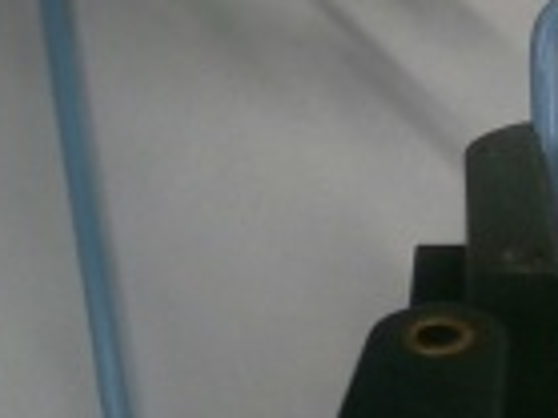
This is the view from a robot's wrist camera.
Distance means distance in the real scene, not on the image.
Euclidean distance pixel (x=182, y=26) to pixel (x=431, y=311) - 128 mm.
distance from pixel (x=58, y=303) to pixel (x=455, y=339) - 118 mm.
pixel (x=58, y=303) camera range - 174 mm.
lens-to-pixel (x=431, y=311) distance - 71 mm.
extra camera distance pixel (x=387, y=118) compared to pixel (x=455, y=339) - 100 mm.
